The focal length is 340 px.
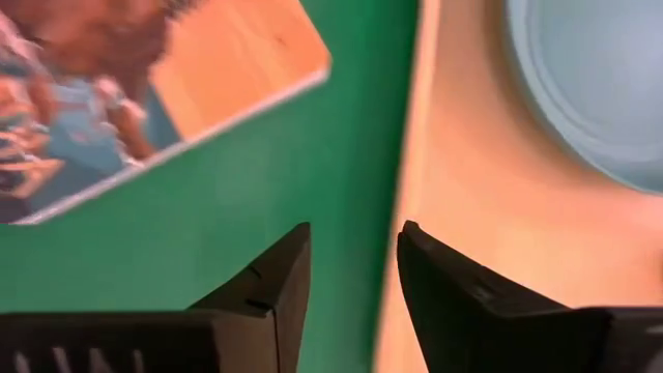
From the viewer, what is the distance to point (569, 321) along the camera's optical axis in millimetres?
41

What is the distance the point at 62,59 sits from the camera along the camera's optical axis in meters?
0.21

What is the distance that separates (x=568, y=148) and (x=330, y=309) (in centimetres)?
20.8

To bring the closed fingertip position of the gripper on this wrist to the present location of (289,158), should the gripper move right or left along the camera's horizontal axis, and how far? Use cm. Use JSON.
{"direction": "left", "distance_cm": 3.7}

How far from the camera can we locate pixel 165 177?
0.22 metres

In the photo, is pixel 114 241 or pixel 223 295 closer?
pixel 223 295

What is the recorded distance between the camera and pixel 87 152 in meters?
0.20

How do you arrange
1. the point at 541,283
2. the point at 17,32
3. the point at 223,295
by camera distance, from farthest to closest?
the point at 541,283 > the point at 17,32 > the point at 223,295

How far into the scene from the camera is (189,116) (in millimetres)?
215

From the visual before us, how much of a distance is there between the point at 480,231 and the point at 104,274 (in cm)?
25.9

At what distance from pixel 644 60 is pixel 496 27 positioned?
13.1 centimetres

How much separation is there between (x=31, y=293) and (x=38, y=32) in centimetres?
16.2

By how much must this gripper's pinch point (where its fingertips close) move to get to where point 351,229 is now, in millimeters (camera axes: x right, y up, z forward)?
(6, -11, 127)

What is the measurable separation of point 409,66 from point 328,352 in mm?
211

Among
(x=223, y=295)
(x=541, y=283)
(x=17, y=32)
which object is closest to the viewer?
(x=223, y=295)

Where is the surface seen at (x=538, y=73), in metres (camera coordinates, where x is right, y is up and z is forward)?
(0.161, 0.087, 0.256)

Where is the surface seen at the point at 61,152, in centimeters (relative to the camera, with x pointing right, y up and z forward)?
(-16.2, 2.1, 20.3)

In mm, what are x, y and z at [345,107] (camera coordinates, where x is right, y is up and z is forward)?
(12, 56, 240)

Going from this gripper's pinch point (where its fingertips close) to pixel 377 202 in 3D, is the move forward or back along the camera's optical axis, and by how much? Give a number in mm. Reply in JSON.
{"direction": "forward", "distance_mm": 130}

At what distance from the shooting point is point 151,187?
219 millimetres

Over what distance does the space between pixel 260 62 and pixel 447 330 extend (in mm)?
200

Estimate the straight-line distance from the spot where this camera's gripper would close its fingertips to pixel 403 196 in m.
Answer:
0.13

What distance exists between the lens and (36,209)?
0.647 ft

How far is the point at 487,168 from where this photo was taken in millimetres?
252

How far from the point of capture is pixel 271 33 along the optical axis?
0.23 meters

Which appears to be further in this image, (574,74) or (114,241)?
(574,74)
